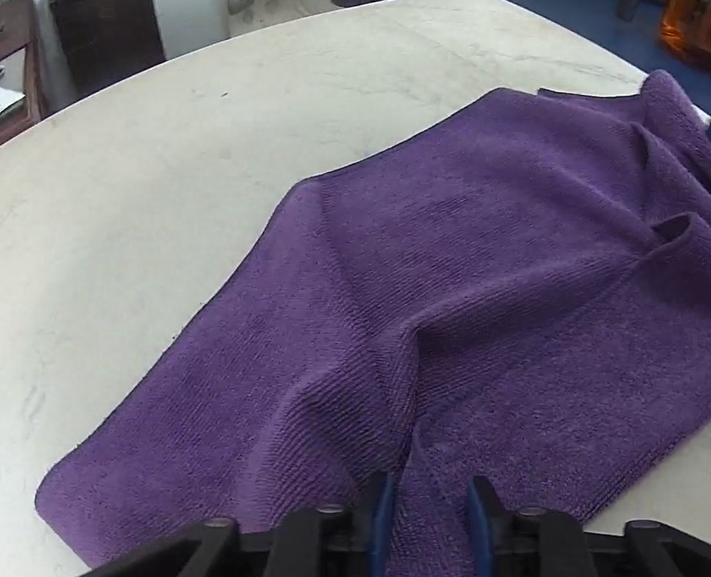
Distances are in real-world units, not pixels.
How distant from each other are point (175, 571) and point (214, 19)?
2016 millimetres

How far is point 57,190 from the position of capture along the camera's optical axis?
0.307 metres

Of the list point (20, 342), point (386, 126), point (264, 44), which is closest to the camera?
point (20, 342)

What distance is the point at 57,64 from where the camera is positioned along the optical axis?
1357 mm

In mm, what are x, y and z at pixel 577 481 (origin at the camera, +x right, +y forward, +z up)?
(76, 157, -66)

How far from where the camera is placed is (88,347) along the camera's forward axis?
8.71 inches

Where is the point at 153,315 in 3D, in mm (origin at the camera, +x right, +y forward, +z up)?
(-96, 230, -10)

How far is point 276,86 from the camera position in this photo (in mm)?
363

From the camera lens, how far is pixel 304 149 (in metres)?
0.304

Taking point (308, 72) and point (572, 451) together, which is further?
point (308, 72)

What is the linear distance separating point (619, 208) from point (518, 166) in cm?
5.9

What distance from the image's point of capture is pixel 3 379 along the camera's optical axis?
0.699 ft

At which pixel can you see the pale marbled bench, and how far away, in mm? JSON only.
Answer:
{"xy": [75, 239], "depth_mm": 271}

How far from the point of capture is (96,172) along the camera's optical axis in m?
0.313

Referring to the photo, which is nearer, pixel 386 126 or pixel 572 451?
pixel 572 451

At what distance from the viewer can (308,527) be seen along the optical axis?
0.288 ft

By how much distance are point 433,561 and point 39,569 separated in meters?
0.158

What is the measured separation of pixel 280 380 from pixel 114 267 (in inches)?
5.20
